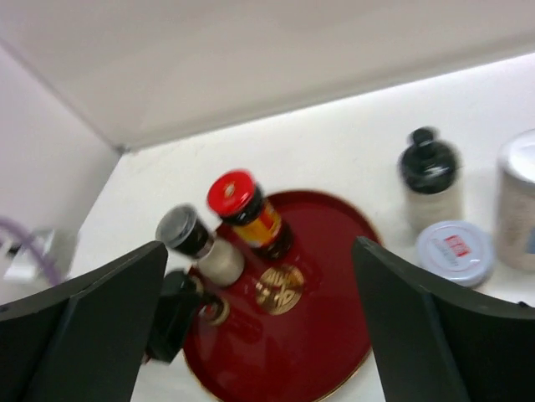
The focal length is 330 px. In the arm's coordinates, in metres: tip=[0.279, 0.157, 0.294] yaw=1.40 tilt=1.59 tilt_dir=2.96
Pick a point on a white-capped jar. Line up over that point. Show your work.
White-capped jar: at (515, 229)
Where the gripper would land: (382, 380)
Offset right in the picture ≈ 0.156 m
Offset up in the picture ≈ 0.092 m
Picture right, in the arm's axes = (cos(yaw), sin(yaw)) = (cos(1.40), sin(1.40)) = (0.170, 0.985)
Picture up, in the arm's axes = (-sin(yaw), cos(yaw)) = (-0.985, 0.170)
Move = offset right × picture right + offset up × picture up = 0.156 × (0.170, 0.985) + 0.092 × (-0.985, 0.170) = (-0.064, 0.169) m
New position = tip + move = (0.279, 0.157) + (-0.064, 0.169) = (0.215, 0.326) m
Length of the move = √((-0.064)² + 0.169²) = 0.181 m
Lined up before the move (within 0.02 m)? 0.181 ≥ 0.02, so no
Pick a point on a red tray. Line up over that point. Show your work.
Red tray: at (292, 356)
Where the gripper would land: (382, 380)
Offset right in the picture ≈ -0.097 m
Offset up in the picture ≈ 0.036 m
Picture right, in the arm's axes = (cos(yaw), sin(yaw)) = (cos(1.40), sin(1.40)) = (0.170, 0.985)
Picture up, in the arm's axes = (-sin(yaw), cos(yaw)) = (-0.985, 0.170)
Move = offset right × picture right + offset up × picture up = -0.097 × (0.170, 0.985) + 0.036 × (-0.985, 0.170) = (-0.052, -0.089) m
New position = tip + move = (0.279, 0.157) + (-0.052, -0.089) = (0.227, 0.068) m
Length of the move = √((-0.052)² + (-0.089)²) = 0.103 m
Lined up before the move (within 0.02 m)? 0.103 ≥ 0.02, so no
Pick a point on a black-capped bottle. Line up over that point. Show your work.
Black-capped bottle: at (430, 163)
Where the gripper would land: (382, 380)
Offset right in the picture ≈ 0.108 m
Offset up in the picture ≈ 0.158 m
Picture right, in the arm's axes = (cos(yaw), sin(yaw)) = (cos(1.40), sin(1.40)) = (0.170, 0.985)
Picture up, in the arm's axes = (-sin(yaw), cos(yaw)) = (-0.985, 0.170)
Move = offset right × picture right + offset up × picture up = 0.108 × (0.170, 0.985) + 0.158 × (-0.985, 0.170) = (-0.137, 0.133) m
New position = tip + move = (0.279, 0.157) + (-0.137, 0.133) = (0.142, 0.290) m
Length of the move = √((-0.137)² + 0.133²) = 0.191 m
Lined up before the move (within 0.02 m)? 0.191 ≥ 0.02, so no
